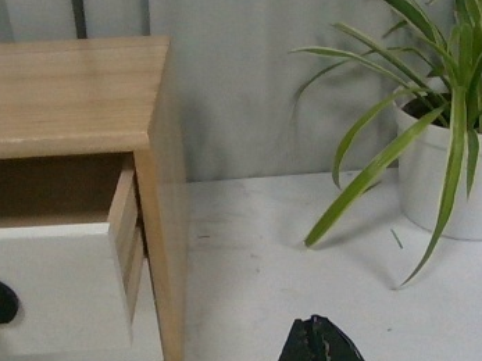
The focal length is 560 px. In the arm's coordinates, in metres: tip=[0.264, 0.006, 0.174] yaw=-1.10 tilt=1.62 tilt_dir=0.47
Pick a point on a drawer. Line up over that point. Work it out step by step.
Drawer: pixel (50, 270)
Where the gripper would land: below the image
Offset right in the image ≈ -0.105 m
Offset up in the image ≈ 0.145 m
Image right, in the arm's axes = (cos(yaw), sin(yaw)) = (cos(-1.10), sin(-1.10)) = (0.454, -0.891)
Image up, in the arm's axes = (-sin(yaw), cos(yaw)) = (0.891, 0.454)
Move = offset right × image right + offset up × image up = -0.105 × (0.454, -0.891) + 0.145 × (0.891, 0.454) = (0.082, 0.159) m
New position = tip + move = (0.264, 0.006) + (0.082, 0.159) = (0.346, 0.165) m
Distance to move = √(0.082² + 0.159²) = 0.179 m
Lined up already (within 0.02 m)? 0.179 ≥ 0.02, so no
